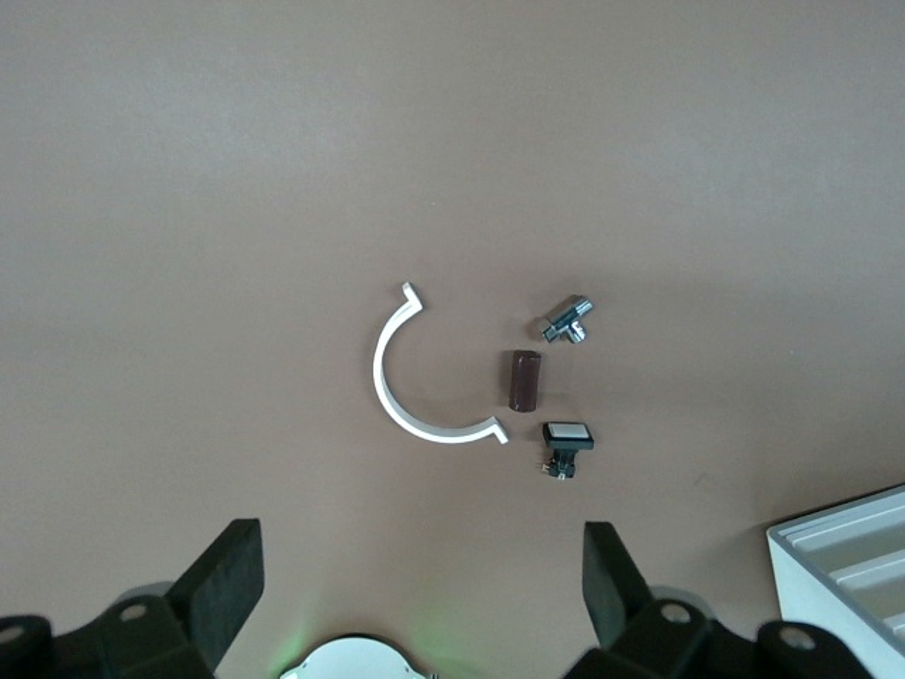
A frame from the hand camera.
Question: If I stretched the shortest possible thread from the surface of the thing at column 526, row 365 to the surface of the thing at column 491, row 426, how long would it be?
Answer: approx. 0.022 metres

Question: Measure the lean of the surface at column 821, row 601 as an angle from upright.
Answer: approx. 2°

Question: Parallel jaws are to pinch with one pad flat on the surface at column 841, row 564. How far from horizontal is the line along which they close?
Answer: approx. 16°

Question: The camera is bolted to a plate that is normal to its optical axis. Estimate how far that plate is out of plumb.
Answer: approx. 75°

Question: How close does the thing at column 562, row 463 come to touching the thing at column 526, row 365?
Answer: approx. 0.027 metres

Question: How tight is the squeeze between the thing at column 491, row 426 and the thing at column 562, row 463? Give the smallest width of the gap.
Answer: approx. 0.041 metres

